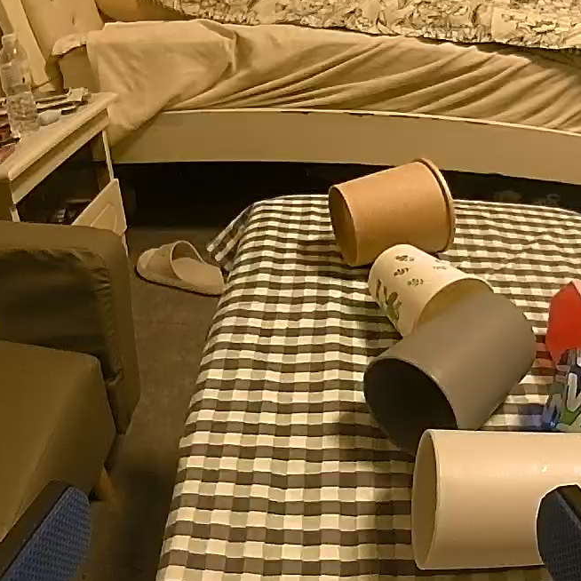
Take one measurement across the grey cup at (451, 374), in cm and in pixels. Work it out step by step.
True span ≈ 11.7 cm
Edges: (376, 422), (531, 325)
Span in pixels = sqrt((531 - 376)^2 + (422 - 325)^2) = 183 px
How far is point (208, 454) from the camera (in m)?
0.325
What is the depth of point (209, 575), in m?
0.263
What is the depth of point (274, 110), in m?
1.253
